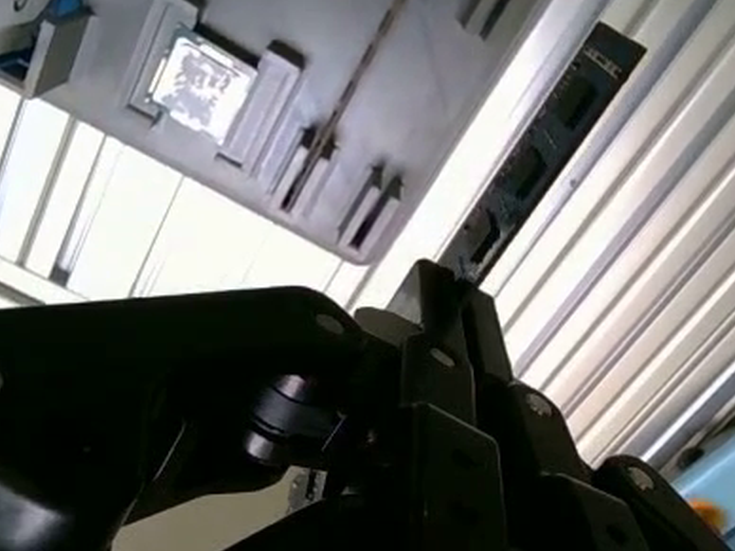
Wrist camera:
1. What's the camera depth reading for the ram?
14.5cm.
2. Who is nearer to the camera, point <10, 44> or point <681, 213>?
Point <10, 44>.
